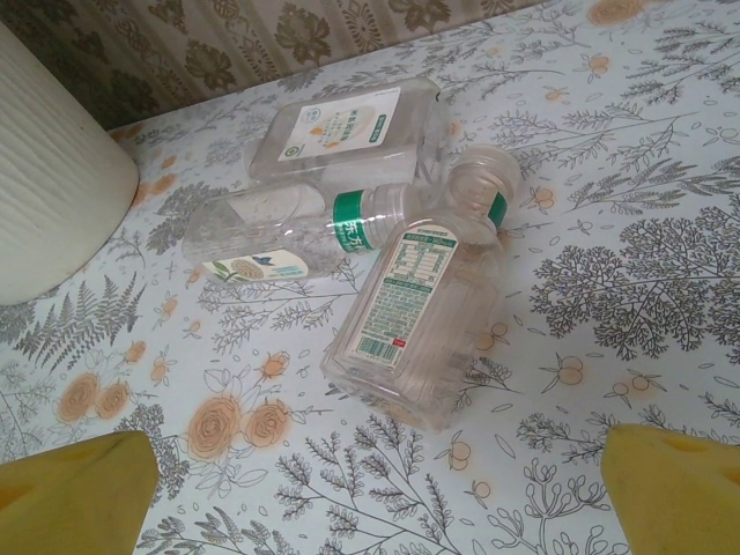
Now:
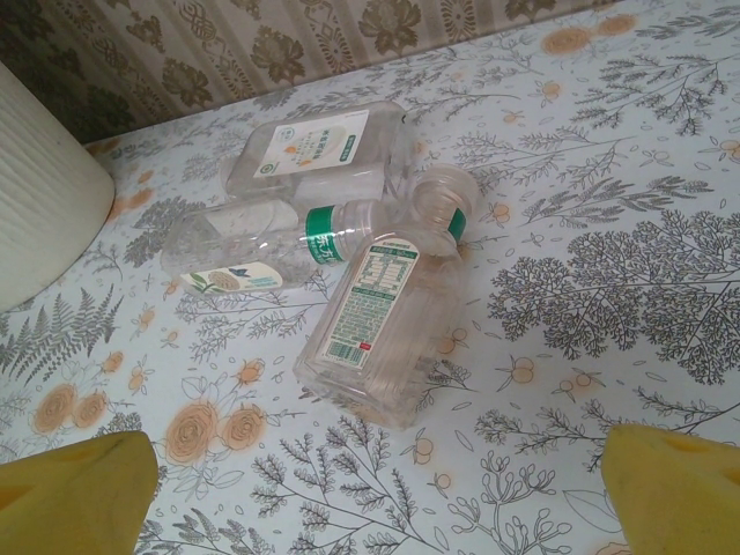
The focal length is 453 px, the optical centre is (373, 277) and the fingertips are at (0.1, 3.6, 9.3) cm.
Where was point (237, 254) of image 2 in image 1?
[261, 242]
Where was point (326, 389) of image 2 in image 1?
[355, 386]
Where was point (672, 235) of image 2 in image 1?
out of view
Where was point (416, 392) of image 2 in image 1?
[452, 392]
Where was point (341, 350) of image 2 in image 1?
[373, 347]
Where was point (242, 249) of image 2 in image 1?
[266, 236]
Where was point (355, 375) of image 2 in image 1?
[387, 373]
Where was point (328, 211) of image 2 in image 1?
[357, 196]
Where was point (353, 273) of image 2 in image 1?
[384, 262]
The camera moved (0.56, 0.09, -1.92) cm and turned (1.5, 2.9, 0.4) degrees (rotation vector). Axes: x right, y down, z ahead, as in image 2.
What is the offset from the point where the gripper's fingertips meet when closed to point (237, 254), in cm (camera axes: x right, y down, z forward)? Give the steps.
In image 1: (261, 242)
Lens distortion: small
Without the rotation = (261, 242) rotated by (-1.5, -2.9, -0.4) degrees = (236, 254)
Disparity in x = 236 - 237 = -1 px, too small to triangulate
Depth by eye: about 30.4 cm
Right of the camera = (x - centre x) * depth / focal length = (237 - 373) * 30.4 / 453 = -9.1 cm
Down from the camera = (y - centre y) * depth / focal length = (254 - 277) * 30.4 / 453 = -1.5 cm
Offset = (right, down, depth) - fingertips = (-9.1, -1.5, 30.4) - (0.1, 3.6, 9.3) = (-9.2, -5.1, 21.1) cm
Between the fingers? no
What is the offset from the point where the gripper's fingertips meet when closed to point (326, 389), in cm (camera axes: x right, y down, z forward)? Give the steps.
In image 1: (355, 386)
Lens distortion: small, but the point shifts too little to triangulate reliably
Depth by eye: about 23.1 cm
Right of the camera = (x - centre x) * depth / focal length = (326 - 373) * 23.1 / 453 = -2.4 cm
Down from the camera = (y - centre y) * depth / focal length = (389 - 277) * 23.1 / 453 = 5.7 cm
Offset = (right, down, depth) - fingertips = (-2.4, 5.7, 23.1) - (0.1, 3.6, 9.3) = (-2.5, 2.1, 13.8) cm
Between the fingers? no
